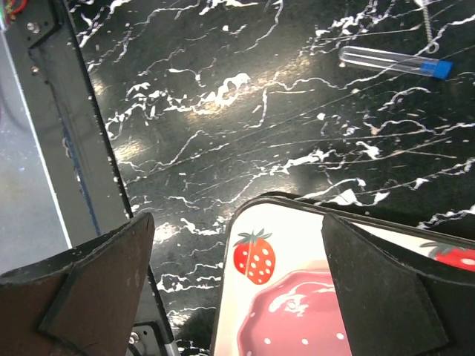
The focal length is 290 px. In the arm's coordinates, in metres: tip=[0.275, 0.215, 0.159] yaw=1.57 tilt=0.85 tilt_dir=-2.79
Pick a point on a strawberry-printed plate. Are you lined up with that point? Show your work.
Strawberry-printed plate: at (279, 309)
Going straight down, the gripper lands at: (294, 188)
Offset right in the image ≈ -0.010 m
Offset up in the image ≈ -0.122 m
Image right, in the arm's axes = (cos(yaw), sin(yaw)) = (cos(1.57), sin(1.57)) = (0.001, 1.000)
Image up, in the arm's axes = (-sin(yaw), cos(yaw)) = (-1.000, 0.001)
Move = offset right * image right + offset up * image up = -0.010 * (0.001, 1.000) + (-0.122) * (-1.000, 0.001) = (0.122, -0.010) m
Target = tip + move = (0.275, 0.215) + (0.122, -0.010) = (0.397, 0.205) m
Distance to move = sqrt(0.122^2 + (-0.010)^2) = 0.122 m
Lined up (within 0.02 m)? 0.122 >= 0.02, so no
